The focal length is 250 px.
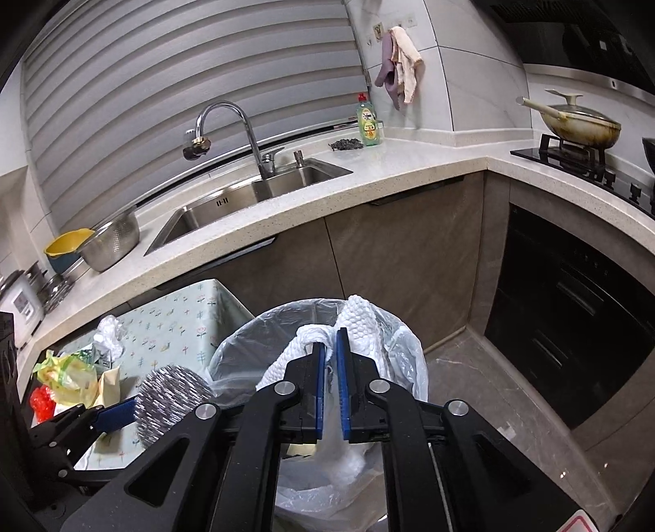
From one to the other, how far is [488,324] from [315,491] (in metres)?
0.968

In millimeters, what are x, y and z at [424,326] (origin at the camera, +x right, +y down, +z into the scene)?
(347, 187, 868)

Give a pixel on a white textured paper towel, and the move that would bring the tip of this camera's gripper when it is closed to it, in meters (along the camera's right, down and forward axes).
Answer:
(360, 323), offset (0.017, -0.009, 0.012)

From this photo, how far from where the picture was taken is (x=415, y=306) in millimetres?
787

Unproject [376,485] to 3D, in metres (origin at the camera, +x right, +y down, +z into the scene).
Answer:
(0.038, 0.172, 0.151)

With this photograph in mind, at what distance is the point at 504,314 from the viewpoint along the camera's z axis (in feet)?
2.487

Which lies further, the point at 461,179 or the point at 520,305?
the point at 520,305

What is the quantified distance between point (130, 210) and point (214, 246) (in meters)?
0.436

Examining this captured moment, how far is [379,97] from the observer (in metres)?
0.908

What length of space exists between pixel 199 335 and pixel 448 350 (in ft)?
3.275

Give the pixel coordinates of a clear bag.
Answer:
(245, 348)

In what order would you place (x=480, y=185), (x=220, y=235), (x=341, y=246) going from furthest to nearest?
1. (x=480, y=185)
2. (x=341, y=246)
3. (x=220, y=235)

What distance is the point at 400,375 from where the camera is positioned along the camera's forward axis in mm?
255

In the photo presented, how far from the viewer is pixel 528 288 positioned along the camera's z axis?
0.606 m

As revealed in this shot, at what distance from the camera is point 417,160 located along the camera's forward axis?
23.50 inches

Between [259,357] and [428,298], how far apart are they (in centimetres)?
61.8

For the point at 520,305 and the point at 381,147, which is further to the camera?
the point at 381,147

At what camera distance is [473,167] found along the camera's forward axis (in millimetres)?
570

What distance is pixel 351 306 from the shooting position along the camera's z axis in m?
0.152
